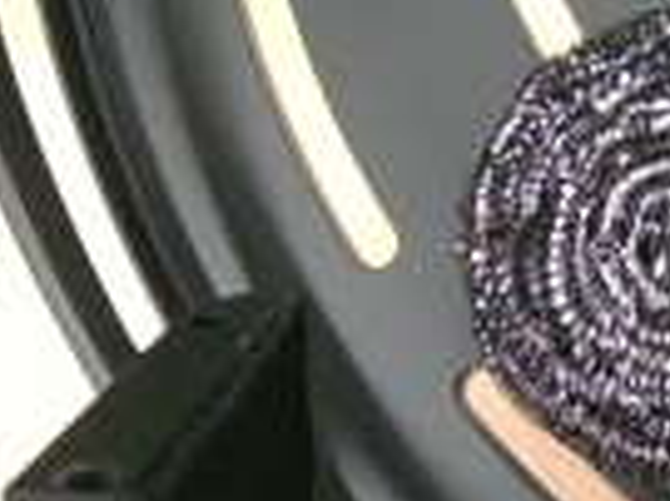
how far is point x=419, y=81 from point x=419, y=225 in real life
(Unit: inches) 1 inch.
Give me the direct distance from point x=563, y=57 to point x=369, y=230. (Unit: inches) 2 inches.
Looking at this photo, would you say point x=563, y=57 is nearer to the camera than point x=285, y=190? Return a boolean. True
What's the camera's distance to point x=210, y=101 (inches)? 7 inches.
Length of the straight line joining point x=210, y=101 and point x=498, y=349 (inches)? 3 inches.
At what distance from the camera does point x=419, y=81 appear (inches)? 7 inches.
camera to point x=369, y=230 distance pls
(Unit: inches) 7 inches.
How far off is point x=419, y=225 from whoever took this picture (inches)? 7 inches.
